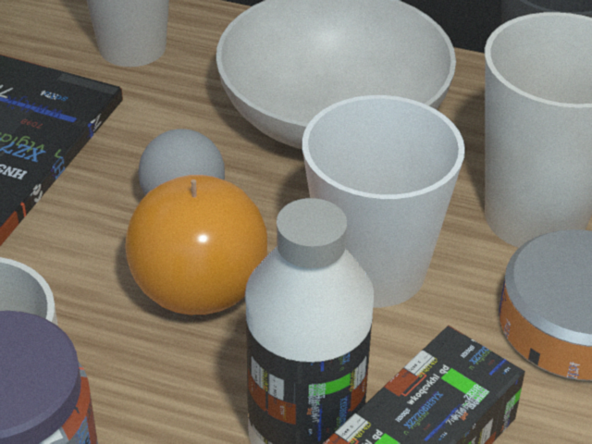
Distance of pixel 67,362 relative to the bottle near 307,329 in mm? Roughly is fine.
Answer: 105 millimetres
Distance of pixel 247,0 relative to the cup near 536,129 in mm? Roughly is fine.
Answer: 653 millimetres
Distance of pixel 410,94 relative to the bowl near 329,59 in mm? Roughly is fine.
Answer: 65 millimetres
